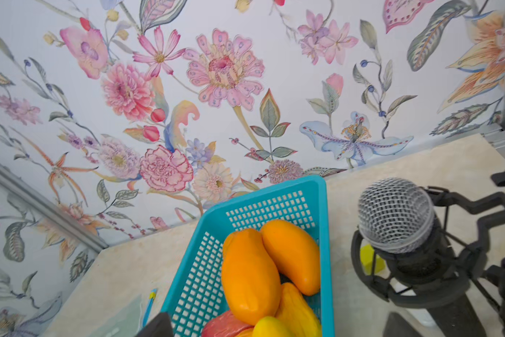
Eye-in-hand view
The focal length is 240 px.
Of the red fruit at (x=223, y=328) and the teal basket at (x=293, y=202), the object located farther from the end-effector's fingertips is the teal basket.
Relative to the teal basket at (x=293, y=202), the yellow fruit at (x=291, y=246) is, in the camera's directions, 0.007 m left, 0.064 m down and 0.058 m back.
